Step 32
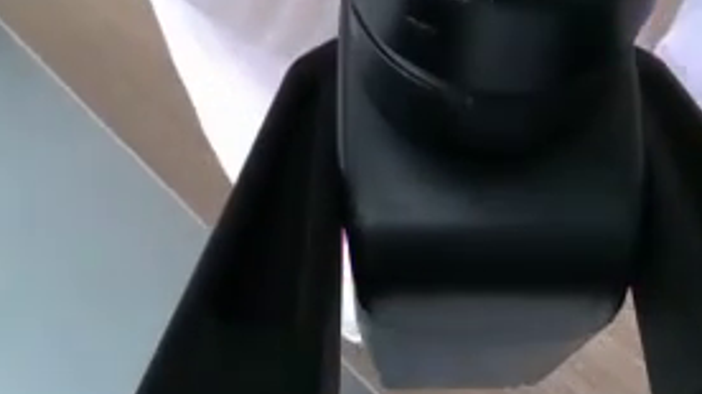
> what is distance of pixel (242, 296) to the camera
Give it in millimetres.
roughly 86 millimeters
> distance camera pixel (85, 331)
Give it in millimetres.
roughly 1483 millimeters
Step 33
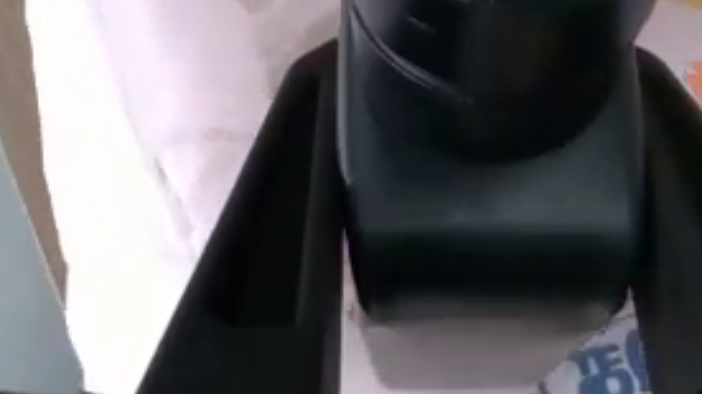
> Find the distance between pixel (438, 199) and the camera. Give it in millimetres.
roughly 94 millimeters
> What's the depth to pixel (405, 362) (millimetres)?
roughly 134 millimeters
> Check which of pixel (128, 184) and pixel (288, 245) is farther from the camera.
pixel (128, 184)
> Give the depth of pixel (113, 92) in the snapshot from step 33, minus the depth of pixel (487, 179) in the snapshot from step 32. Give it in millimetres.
88 millimeters
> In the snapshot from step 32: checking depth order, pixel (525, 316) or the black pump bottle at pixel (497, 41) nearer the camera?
the black pump bottle at pixel (497, 41)
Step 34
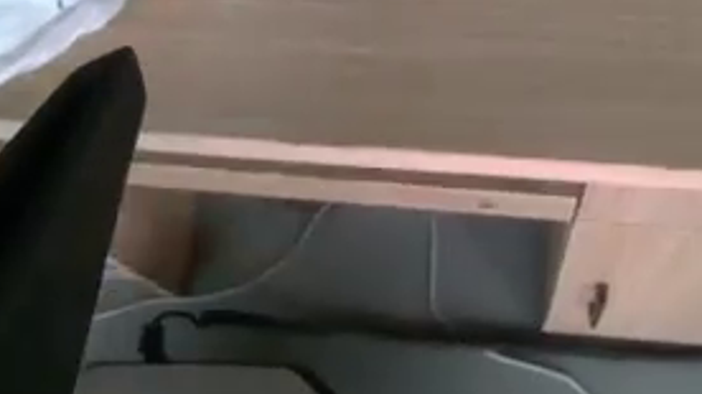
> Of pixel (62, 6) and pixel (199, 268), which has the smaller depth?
pixel (62, 6)
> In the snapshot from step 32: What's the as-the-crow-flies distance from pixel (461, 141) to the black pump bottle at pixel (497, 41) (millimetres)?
roughly 22 millimeters
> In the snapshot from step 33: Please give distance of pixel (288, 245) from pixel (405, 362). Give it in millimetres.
roughly 50 millimeters
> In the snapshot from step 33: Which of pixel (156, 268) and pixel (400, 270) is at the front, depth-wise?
pixel (400, 270)
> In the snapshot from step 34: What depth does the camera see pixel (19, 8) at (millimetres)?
roughly 443 millimeters
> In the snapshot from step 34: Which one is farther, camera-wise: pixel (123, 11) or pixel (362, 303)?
pixel (362, 303)
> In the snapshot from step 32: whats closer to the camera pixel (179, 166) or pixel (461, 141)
pixel (461, 141)
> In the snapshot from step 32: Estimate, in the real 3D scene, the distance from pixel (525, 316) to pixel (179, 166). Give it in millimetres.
roughly 413 millimeters
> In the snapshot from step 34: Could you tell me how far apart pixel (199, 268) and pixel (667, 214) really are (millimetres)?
roughly 785 millimeters
